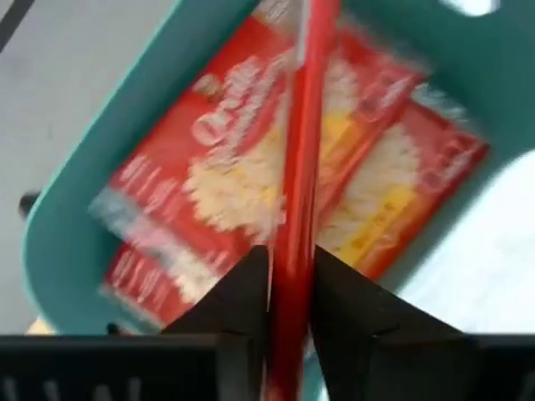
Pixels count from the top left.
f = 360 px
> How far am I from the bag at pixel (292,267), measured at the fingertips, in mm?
Distance is 26 mm.
